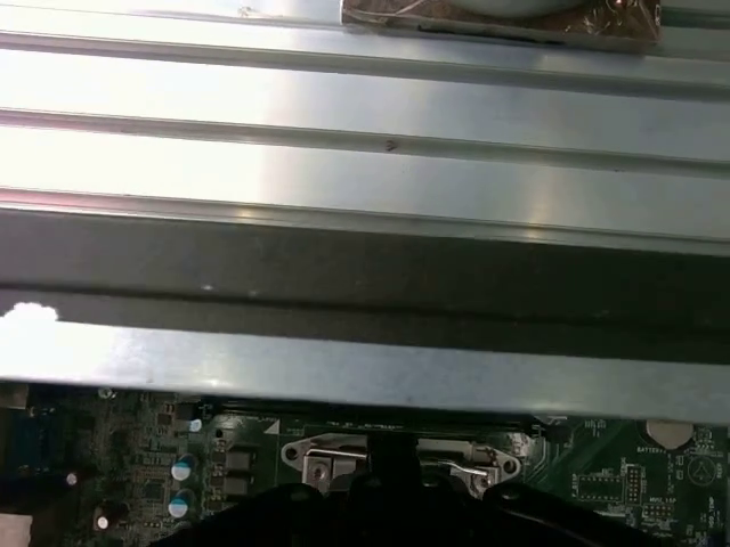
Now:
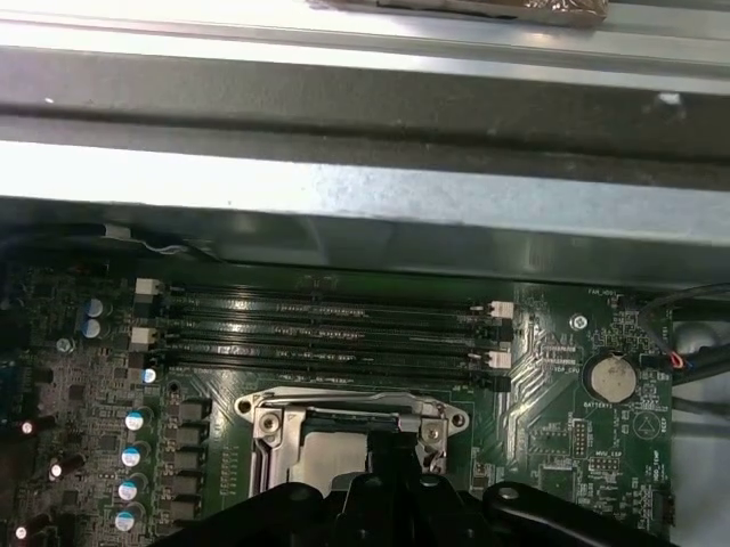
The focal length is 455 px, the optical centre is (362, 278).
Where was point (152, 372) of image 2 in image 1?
[198, 422]
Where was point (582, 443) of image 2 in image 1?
[635, 489]
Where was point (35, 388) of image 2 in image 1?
[77, 435]
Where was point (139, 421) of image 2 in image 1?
[186, 471]
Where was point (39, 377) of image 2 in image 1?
[81, 424]
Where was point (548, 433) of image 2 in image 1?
[600, 479]
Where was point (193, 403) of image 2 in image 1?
[240, 453]
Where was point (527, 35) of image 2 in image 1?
[574, 61]
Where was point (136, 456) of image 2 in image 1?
[183, 507]
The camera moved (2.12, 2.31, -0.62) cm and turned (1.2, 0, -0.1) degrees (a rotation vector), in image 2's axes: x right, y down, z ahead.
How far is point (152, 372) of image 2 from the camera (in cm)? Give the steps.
Same point in image 1: (198, 422)
Lens distortion: small
Without the rotation = (198, 422) rotated by (-1.2, 0, 0.1) degrees = (197, 432)
Disparity in y = 432 - 372 = 60 px
Pixels from centre = 432 - 278 = 154 px
Depth = (focal length × move down - pixels from centre × move ahead) / disparity = (455 × 2.31 - 154 × (-0.62)) / 60 = (1051.05 - (-95.48)) / 60 = 1146.53 / 60 = 19.1 cm
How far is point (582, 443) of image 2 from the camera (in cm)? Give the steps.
Same point in image 1: (635, 489)
Lens distortion: small
Without the rotation = (635, 489) rotated by (-1.2, 0, 0.1) degrees = (637, 501)
Disparity in y = 501 - 443 = 58 px
Pixels from centre = 501 - 278 = 223 px
Depth = (focal length × move down - pixels from centre × move ahead) / disparity = (455 × 2.31 - 223 × (-0.62)) / 58 = (1051.05 - (-138.26)) / 58 = 1189.31 / 58 = 20.5 cm
